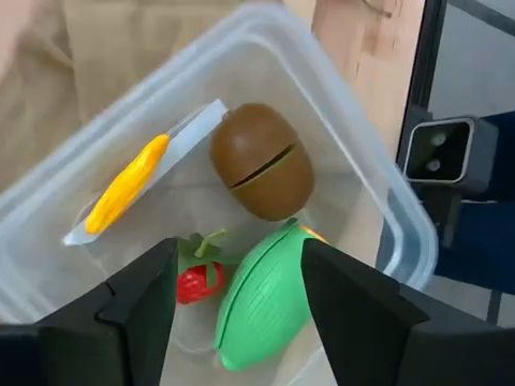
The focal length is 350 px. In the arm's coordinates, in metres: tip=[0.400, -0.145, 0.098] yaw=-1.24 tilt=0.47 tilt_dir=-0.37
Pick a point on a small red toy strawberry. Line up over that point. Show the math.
Small red toy strawberry: at (202, 257)
Going straight down, the gripper lands at: (177, 229)
Error right in the picture ≈ 0.011 m
Error up in the picture ≈ -0.015 m
Picture right, in the arm's axes = (cos(yaw), sin(yaw)) = (cos(-1.24), sin(-1.24)) = (0.325, -0.946)
Picture up, in the arm's axes = (-sin(yaw), cos(yaw)) = (0.946, 0.325)
Move = error right × picture right + error up × picture up = 0.011 × (0.325, -0.946) + (-0.015) × (0.946, 0.325) = (-0.011, -0.015) m
New position = tip + move = (0.400, -0.145) + (-0.011, -0.015) = (0.389, -0.160) m
Distance to move = √((-0.011)² + (-0.015)²) = 0.019 m
Lined up before the move (within 0.02 m)? 0.019 < 0.02, so yes
